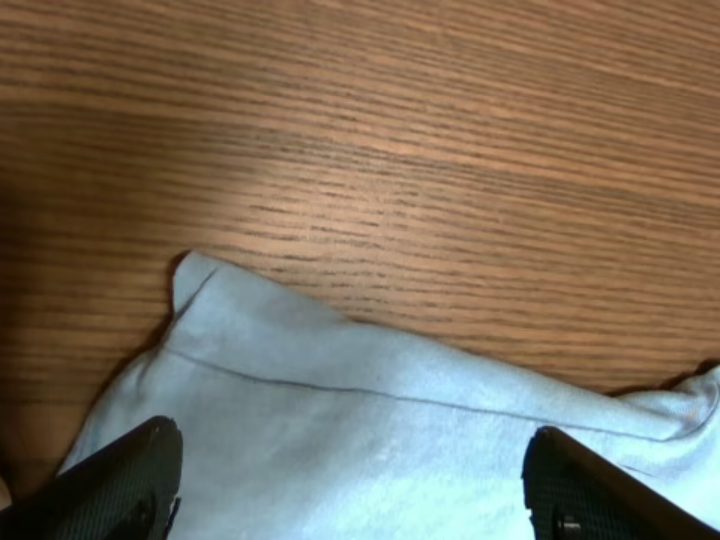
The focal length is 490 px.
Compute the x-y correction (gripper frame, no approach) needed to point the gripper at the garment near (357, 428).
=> right 0.1 centimeters; down 4.8 centimeters
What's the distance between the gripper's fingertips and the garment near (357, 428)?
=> 7.2 centimeters
